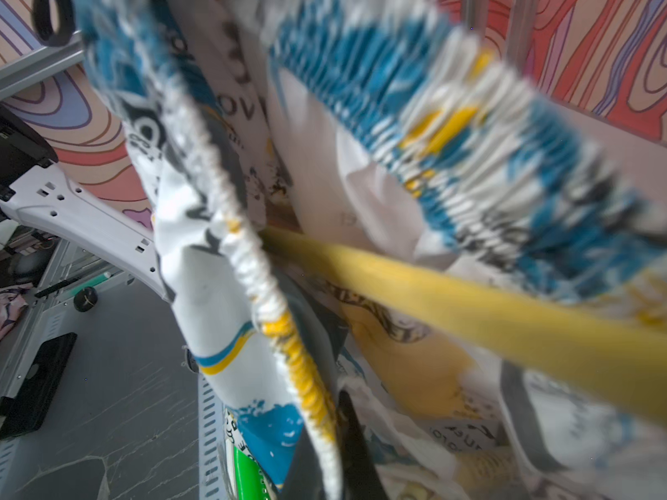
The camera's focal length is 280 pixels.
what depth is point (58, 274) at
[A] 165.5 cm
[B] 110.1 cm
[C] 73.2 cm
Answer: C
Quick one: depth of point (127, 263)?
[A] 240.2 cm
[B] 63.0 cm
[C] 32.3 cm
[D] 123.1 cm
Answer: C
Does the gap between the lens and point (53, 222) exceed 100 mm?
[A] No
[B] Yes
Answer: B
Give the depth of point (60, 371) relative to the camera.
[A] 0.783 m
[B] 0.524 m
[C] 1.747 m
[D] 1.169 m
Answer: B
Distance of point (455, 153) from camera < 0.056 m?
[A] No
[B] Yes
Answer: B
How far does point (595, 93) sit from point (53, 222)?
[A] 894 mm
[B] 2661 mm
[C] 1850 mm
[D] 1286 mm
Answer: A
